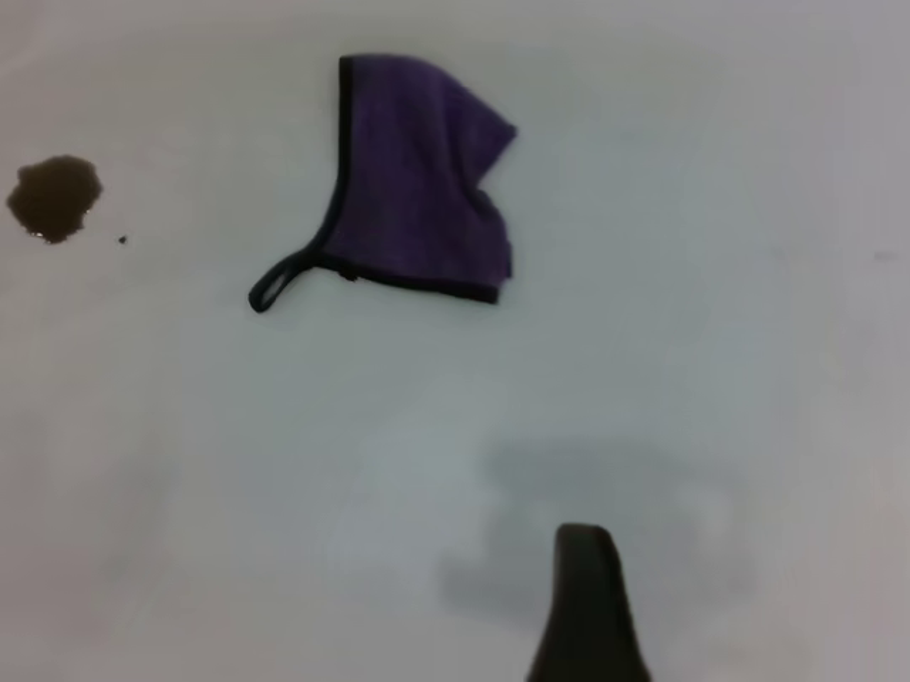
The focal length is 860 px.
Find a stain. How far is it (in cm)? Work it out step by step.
Location: (59, 191)
Edges: (34, 233), (72, 156)
Span in pixels = √((72 - 34)² + (233 - 156)²) = 86 px
Real span ≈ 5.1 cm
Distance = focal length × real span / span in pixels = 860 × 5.1 / 86 = 51.0 cm
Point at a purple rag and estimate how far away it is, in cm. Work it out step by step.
Location: (408, 223)
Edges: (380, 281), (387, 55)
Span in pixels = √((387 - 380)² + (281 - 55)²) = 226 px
Real span ≈ 13.4 cm
Distance = focal length × real span / span in pixels = 860 × 13.4 / 226 = 51.0 cm
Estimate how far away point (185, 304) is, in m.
0.49
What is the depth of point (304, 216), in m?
0.50
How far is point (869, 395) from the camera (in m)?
0.48
